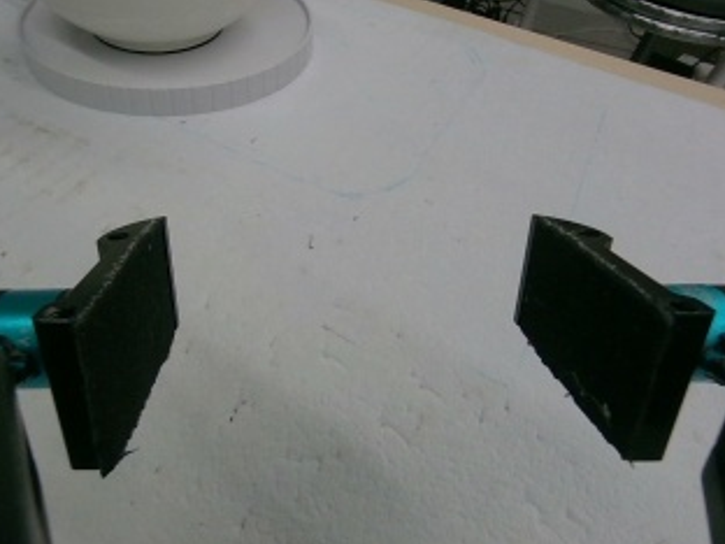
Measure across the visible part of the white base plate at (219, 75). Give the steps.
Real span ≈ 14.7 cm
Edge pixels: (29, 58), (308, 56)
Span in pixels = sqrt((308 - 29)^2 + (58 - 56)^2) = 279 px
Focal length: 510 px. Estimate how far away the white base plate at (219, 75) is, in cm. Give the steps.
Distance from the camera = focal length * real span / span in pixels = 510 * 14.7 / 279 = 26.9 cm
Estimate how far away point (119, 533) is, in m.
0.131
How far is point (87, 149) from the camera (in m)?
0.232
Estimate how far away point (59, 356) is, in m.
0.074
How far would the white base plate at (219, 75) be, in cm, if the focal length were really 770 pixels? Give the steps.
Distance from the camera = focal length * real span / span in pixels = 770 * 14.7 / 279 = 40.6 cm
